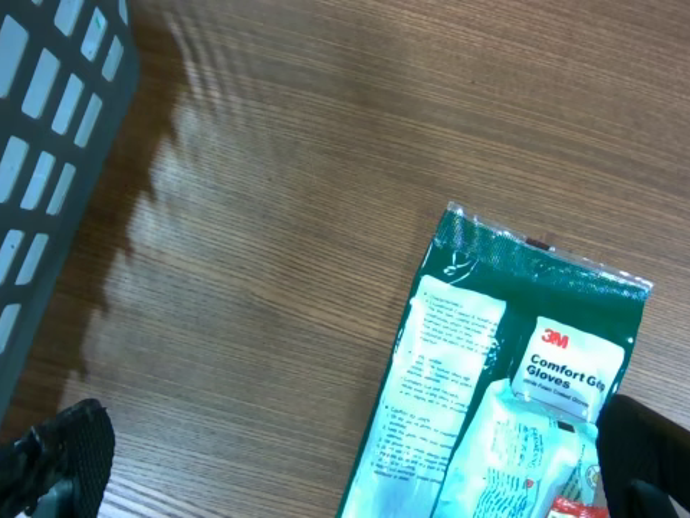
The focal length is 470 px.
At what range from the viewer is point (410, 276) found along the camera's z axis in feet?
0.928

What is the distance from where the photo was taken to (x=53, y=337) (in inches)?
10.98

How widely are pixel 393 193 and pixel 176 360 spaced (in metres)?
0.164

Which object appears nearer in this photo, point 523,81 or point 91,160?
point 91,160

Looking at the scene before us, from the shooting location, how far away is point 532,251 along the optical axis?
10.97 inches

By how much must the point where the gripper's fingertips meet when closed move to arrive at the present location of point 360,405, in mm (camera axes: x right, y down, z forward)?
(8, 53, 183)

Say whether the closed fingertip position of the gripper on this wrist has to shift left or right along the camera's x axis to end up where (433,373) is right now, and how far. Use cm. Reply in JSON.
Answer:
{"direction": "right", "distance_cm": 4.9}

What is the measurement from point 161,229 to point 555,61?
26.7 cm

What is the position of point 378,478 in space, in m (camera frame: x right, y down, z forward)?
(0.019, 0.123, 0.260)

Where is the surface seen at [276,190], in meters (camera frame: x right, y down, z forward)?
(-0.041, -0.041, 0.285)

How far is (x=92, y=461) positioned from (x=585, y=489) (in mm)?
237

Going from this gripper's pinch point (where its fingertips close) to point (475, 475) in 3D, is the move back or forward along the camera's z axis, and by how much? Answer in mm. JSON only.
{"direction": "forward", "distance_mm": 145}

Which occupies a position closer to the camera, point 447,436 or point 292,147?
point 447,436

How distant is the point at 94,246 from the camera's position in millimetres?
282

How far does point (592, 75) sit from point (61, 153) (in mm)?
308

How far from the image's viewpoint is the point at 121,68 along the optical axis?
25.2cm

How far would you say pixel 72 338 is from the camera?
0.279m

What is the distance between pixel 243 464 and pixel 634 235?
277mm

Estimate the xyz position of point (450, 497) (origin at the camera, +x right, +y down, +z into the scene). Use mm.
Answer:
(58, 131, 253)

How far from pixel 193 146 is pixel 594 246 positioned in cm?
25.5

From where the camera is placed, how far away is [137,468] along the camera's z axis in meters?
0.275

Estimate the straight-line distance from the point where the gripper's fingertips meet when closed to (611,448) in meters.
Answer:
0.050

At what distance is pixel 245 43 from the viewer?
11.42 inches

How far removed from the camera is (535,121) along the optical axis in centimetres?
29.0
